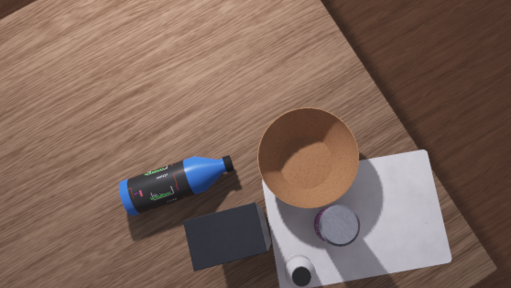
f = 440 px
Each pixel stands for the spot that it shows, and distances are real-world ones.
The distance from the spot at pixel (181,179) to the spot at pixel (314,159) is 25.1 cm.
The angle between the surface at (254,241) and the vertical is 90 degrees.
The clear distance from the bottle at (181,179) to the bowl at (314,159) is 5.3 cm.
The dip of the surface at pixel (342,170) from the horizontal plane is 57 degrees.
